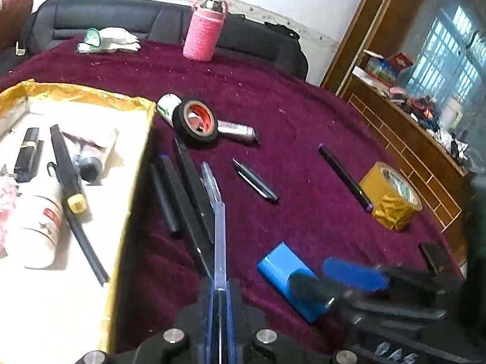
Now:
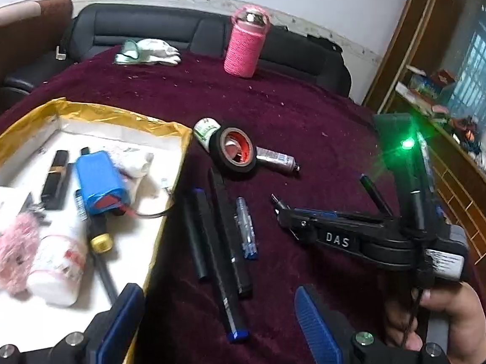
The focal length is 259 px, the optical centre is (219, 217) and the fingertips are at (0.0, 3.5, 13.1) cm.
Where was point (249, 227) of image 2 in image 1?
[215, 188]
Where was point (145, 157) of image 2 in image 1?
[112, 131]
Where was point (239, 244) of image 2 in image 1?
[207, 202]
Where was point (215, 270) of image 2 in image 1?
[186, 224]
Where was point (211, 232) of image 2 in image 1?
[179, 191]
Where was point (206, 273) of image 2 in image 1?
[178, 228]
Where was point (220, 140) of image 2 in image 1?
[183, 112]
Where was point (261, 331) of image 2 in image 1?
[236, 279]
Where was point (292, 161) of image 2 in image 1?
[251, 132]
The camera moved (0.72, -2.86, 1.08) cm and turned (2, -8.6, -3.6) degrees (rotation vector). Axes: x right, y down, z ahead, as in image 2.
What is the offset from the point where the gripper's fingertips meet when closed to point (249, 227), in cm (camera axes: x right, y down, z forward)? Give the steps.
Match in image 1: (215, 188)
Lens distortion: small
Corrected for the turn = (215, 188) rotated by (-2, 8.6, 3.6) degrees = (256, 198)
Shift in y = 198 - 227 = -29 px
Pixels from centre = 198 - 217 = -19 px
Depth = (focal length * move down - pixels from centre * move ahead) / shift = (259 * (-2.86) - (-19) * 1.08) / (-29) = (-740.74 - (-20.52)) / (-29) = -720.22 / (-29) = 24.8 cm
Right of the camera = (x - centre x) * depth / focal length = (249 - 219) * 24.8 / 259 = 2.9 cm
Down from the camera = (y - centre y) * depth / focal length = (227 - 217) * 24.8 / 259 = 1.0 cm
Offset = (right, down, depth) - fingertips = (2.9, 1.0, 24.8) - (0.0, 3.5, 13.1) = (2.9, -2.5, 11.7) cm
Is that point where the fingertips would close? no
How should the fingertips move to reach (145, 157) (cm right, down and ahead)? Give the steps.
Match in image 1: (112, 131)
Lens distortion: too large to triangulate
Depth: about 22.0 cm
Right of the camera: about -6.6 cm
Down from the camera: about -5.4 cm
Offset = (right, down, depth) - fingertips = (-6.6, -5.4, 22.0) - (0.0, 3.5, 13.1) = (-6.6, -8.9, 8.9) cm
Is that point where the fingertips would close? no
